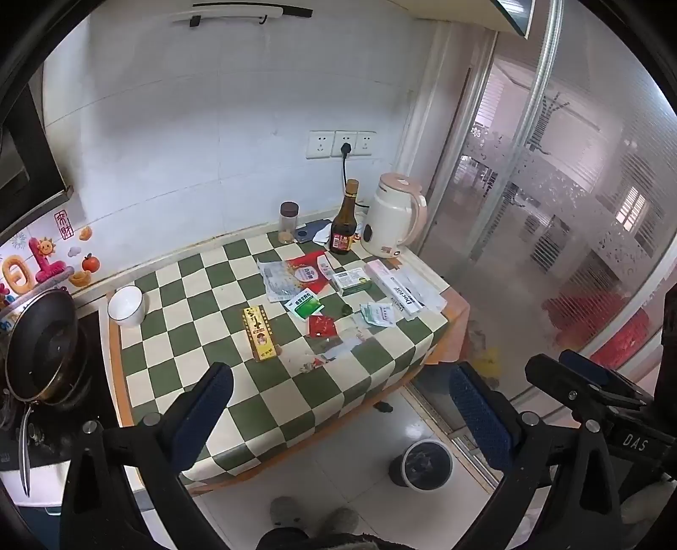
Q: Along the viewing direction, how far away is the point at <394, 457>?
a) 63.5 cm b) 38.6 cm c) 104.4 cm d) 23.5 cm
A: c) 104.4 cm
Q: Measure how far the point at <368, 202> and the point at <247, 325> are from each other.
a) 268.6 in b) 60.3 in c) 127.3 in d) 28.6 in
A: d) 28.6 in
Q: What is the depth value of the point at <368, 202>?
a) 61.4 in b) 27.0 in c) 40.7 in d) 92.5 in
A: c) 40.7 in
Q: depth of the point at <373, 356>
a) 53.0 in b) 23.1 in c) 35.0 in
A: b) 23.1 in
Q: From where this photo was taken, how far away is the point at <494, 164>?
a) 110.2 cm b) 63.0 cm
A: b) 63.0 cm
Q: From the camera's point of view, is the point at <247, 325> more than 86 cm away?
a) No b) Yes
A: a) No
